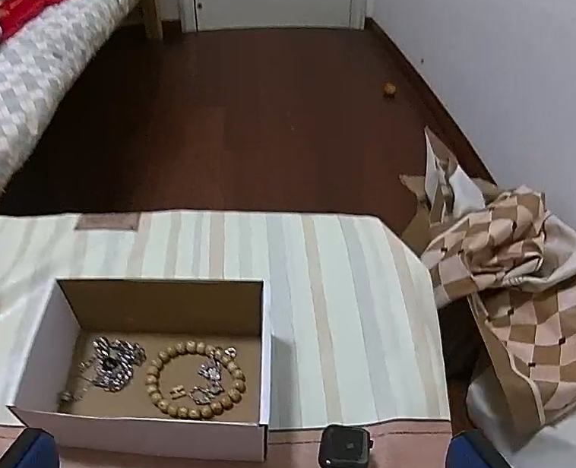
1. camera to the surface at <25, 153> longer than camera to the surface at <289, 114>?
nope
2. Need depth of the surface at <252, 344> from the camera. In centimeters, please. Round it.
39
3. I'm checking: the surface at <67, 379> further than 80 cm from the camera?
nope
4. Can you tell how far the surface at <426, 254> is from the camera in centimeters? Round it.
82
